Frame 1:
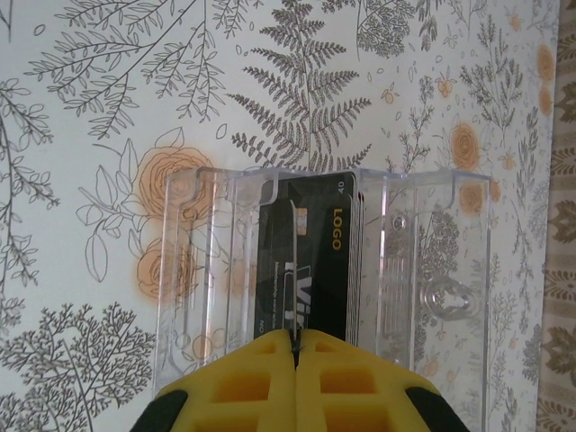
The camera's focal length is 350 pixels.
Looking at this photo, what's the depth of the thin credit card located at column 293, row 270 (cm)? 14.4 centimeters.
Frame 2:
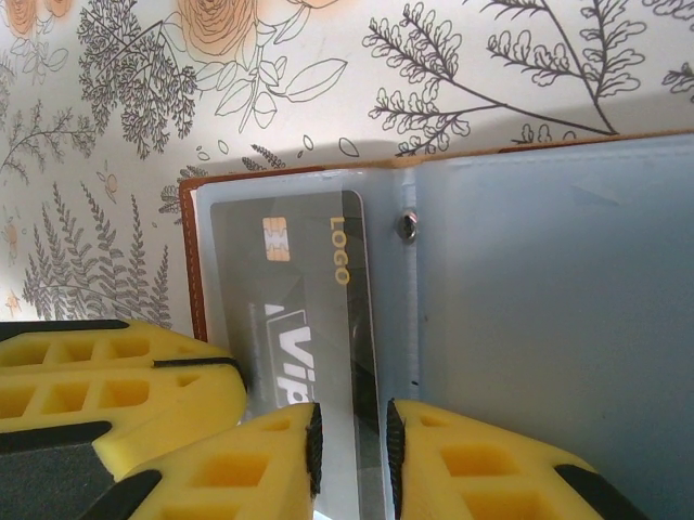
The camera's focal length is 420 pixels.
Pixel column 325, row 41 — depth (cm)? 10.5 centimeters.
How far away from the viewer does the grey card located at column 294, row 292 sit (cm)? 10.5 centimeters.
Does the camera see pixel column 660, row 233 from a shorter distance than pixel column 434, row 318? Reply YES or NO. YES.
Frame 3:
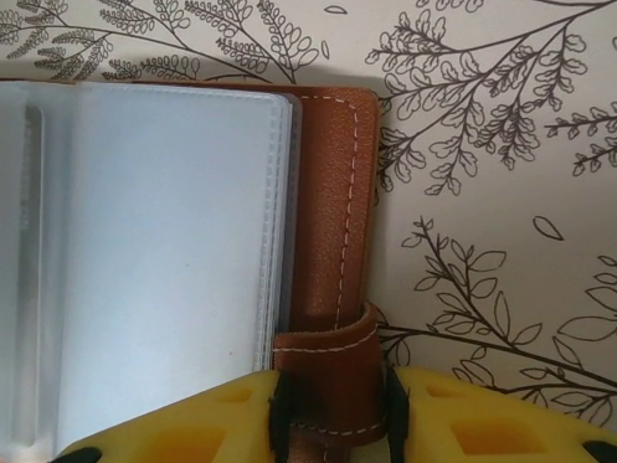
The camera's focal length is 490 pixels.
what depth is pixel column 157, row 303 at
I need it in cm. 10.6 centimeters.
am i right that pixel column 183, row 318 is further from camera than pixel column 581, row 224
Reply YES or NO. YES.
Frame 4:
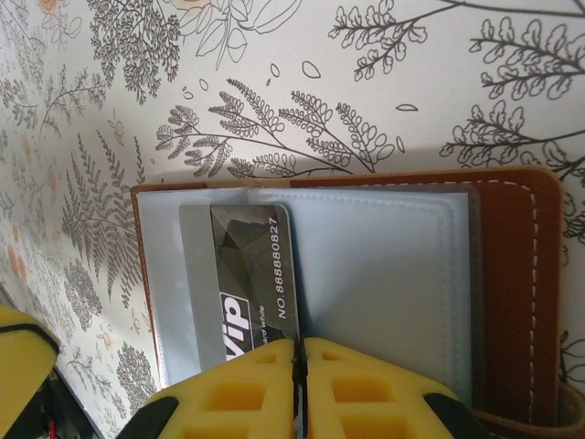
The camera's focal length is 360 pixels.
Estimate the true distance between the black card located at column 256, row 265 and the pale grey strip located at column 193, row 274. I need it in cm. 3.6 centimeters.
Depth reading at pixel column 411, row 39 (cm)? 7.5 centimeters.
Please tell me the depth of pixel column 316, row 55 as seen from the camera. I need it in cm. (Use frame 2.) 10.7 centimeters.
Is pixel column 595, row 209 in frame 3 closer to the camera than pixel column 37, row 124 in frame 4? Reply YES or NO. YES.
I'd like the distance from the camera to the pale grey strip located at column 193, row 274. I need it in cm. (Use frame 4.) 12.5 centimeters.
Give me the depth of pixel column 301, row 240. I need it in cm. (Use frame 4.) 9.0 centimeters.
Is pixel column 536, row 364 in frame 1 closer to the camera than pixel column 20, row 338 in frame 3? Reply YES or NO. NO.
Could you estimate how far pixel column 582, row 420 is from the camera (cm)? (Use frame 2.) 7.2 centimeters.
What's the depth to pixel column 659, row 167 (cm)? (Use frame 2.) 6.2 centimeters.
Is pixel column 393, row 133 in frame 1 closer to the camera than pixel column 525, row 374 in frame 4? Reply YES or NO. NO.
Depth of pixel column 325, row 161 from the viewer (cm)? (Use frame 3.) 9.1 centimeters.
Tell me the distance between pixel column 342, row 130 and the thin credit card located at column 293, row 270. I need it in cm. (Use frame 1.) 11.5 centimeters.
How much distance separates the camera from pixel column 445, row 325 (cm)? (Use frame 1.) 27.6 centimeters.
